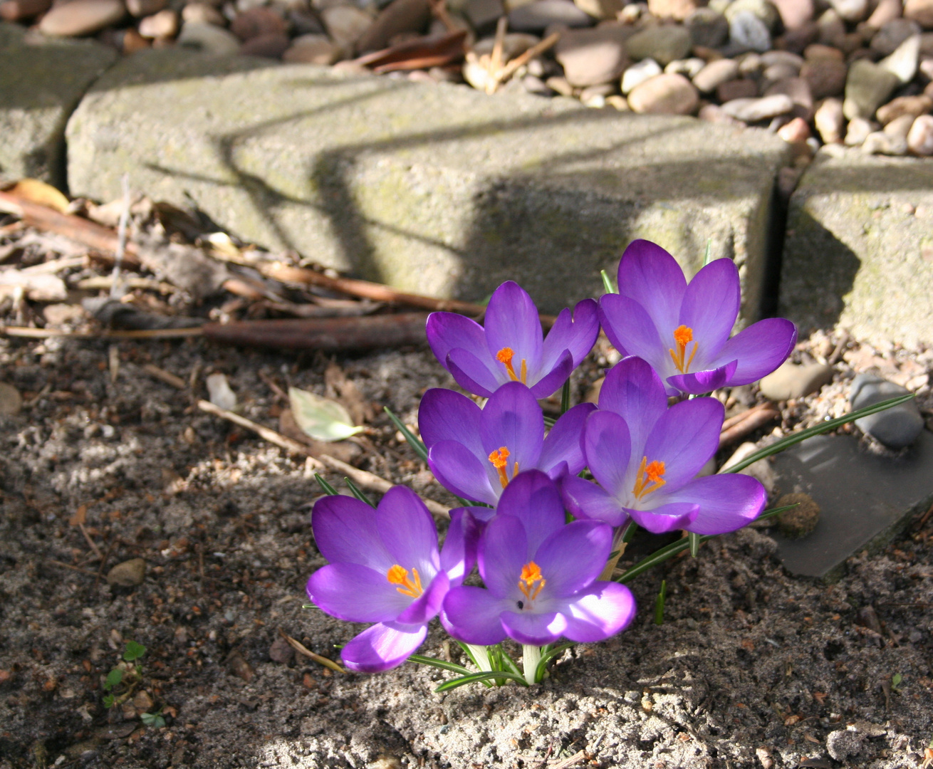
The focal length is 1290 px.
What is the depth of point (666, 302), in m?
0.28
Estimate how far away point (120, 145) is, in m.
0.44
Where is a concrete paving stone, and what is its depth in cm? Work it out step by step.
Position in the image: (426, 174)
Opposite edges: (68, 129), (768, 213)
Apparent size = √((768 - 68)² + (213 - 129)²) = 705 px
Real size ≈ 22.7 cm
Distance = focal length × real size / apparent size = 1290 × 22.7 / 705 = 41.5 cm
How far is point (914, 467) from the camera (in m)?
0.34
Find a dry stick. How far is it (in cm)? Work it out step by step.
Position in the image: (372, 290)
Opposite edges: (253, 268), (553, 324)
Apparent size = √((553 - 253)² + (324 - 268)²) = 305 px
Real size ≈ 9.9 cm
Distance = focal length × real size / apparent size = 1290 × 9.9 / 305 = 41.9 cm
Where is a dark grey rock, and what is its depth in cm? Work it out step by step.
Position in the image: (888, 419)
Opposite edges: (855, 378), (912, 441)
Apparent size = √((912 - 855)² + (441 - 378)²) = 85 px
Real size ≈ 2.3 cm
Distance = focal length × real size / apparent size = 1290 × 2.3 / 85 = 34.9 cm
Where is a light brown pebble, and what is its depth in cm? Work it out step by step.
Position in the image: (664, 96)
Opposite edges: (629, 98), (699, 95)
Apparent size = √((699 - 629)² + (98 - 95)²) = 70 px
Real size ≈ 2.5 cm
Distance = focal length × real size / apparent size = 1290 × 2.5 / 70 = 46.1 cm
